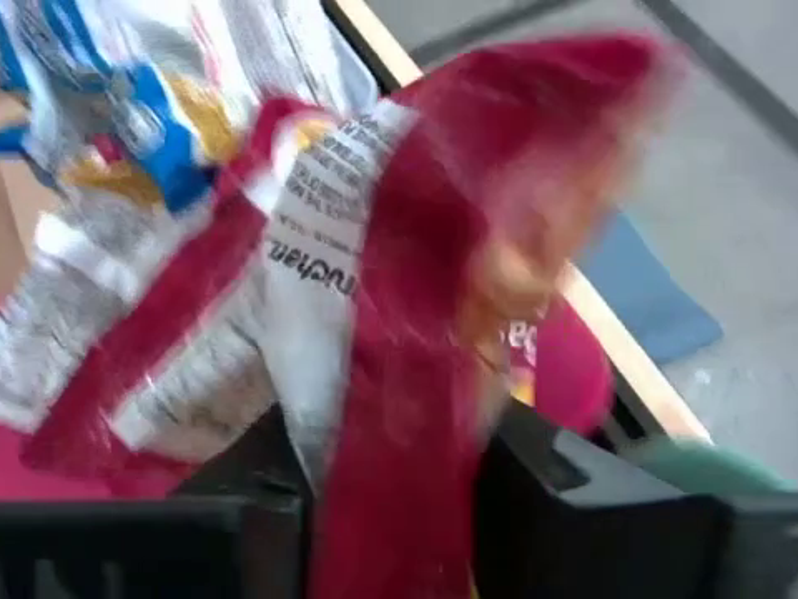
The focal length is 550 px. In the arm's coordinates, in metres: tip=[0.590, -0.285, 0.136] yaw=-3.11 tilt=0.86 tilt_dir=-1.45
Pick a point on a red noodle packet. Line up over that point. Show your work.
Red noodle packet: pixel (399, 316)
Going straight down, the gripper lands at: (400, 392)
Gap right in the image ≈ 0.000 m
Gap up in the image ≈ -0.003 m
Image right, in the arm's axes = (cos(yaw), sin(yaw)) = (cos(-3.11), sin(-3.11)) = (-1.000, -0.032)
Image up, in the arm's axes = (-sin(yaw), cos(yaw)) = (0.032, -1.000)
Move = gap right × image right + gap up × image up = 0.000 × (-1.000, -0.032) + (-0.003) × (0.032, -1.000) = (0.000, 0.003) m
Target = tip + move = (0.590, -0.285) + (0.000, 0.003) = (0.590, -0.282) m
Length of the move = √(0.000² + 0.003²) = 0.003 m
Lined up to begin with (within 0.02 m)? 0.003 < 0.02, so yes
